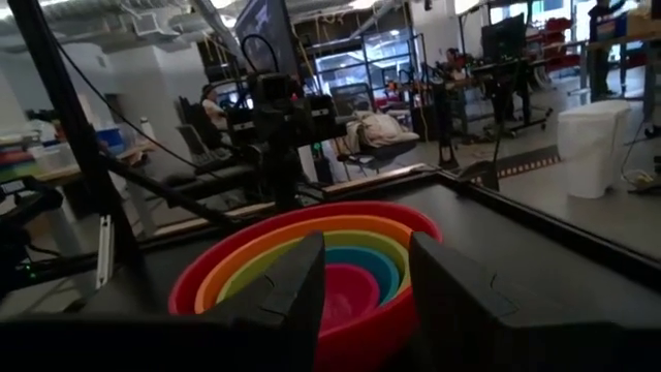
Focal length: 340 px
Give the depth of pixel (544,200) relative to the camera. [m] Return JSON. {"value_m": 2.5}
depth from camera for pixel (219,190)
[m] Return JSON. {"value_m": 1.1}
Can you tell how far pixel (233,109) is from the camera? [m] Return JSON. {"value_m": 0.6}
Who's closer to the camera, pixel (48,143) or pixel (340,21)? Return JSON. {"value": "pixel (48,143)"}
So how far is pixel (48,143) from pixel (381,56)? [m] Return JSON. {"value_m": 4.2}
